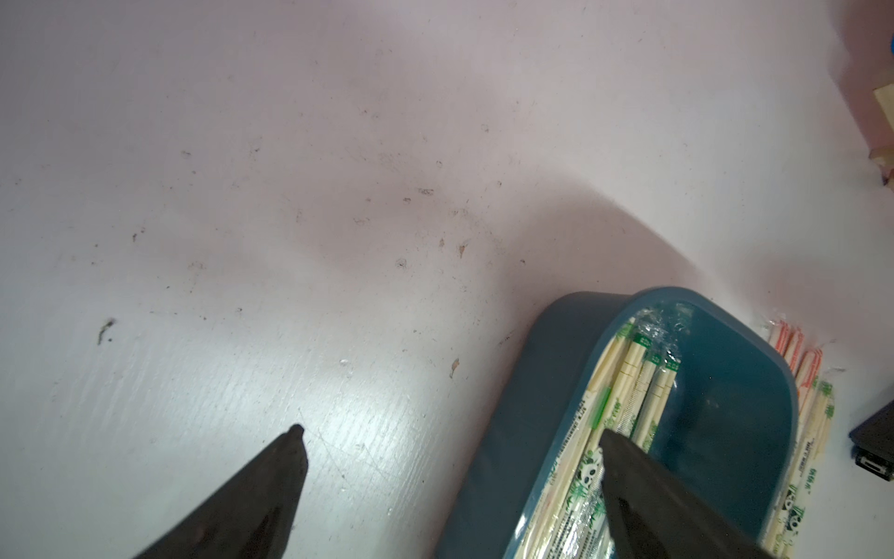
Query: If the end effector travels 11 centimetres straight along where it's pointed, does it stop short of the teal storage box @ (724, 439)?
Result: no
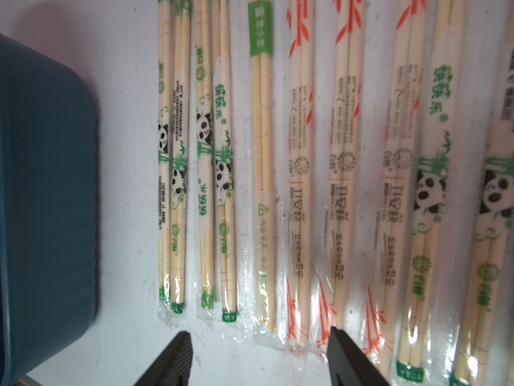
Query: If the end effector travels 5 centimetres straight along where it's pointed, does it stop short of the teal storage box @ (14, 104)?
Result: yes
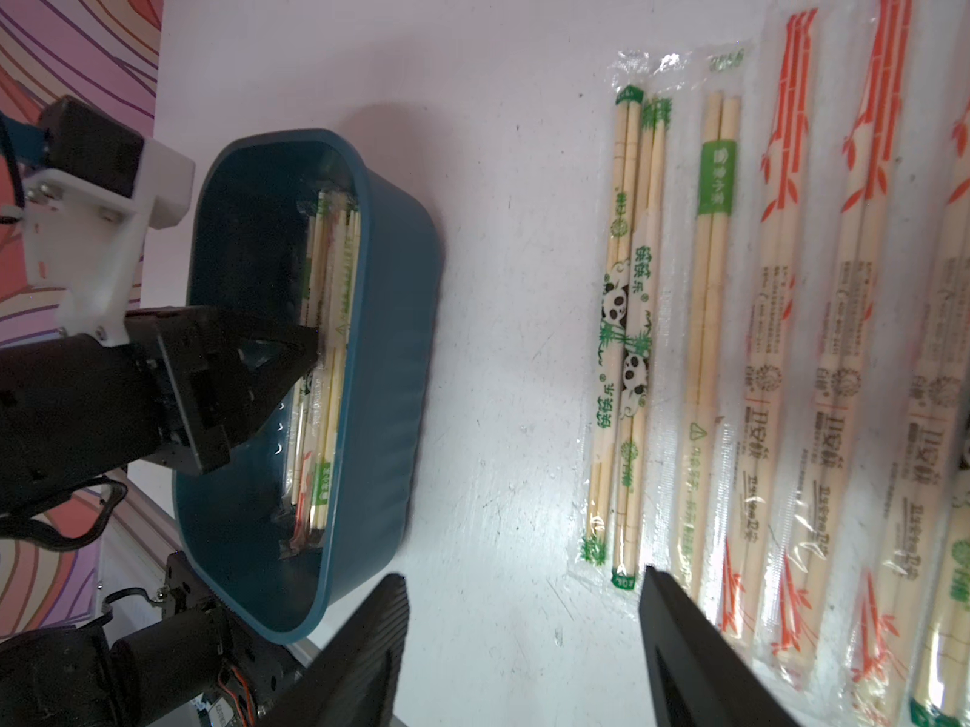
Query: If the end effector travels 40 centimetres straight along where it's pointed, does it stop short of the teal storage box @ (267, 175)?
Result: no
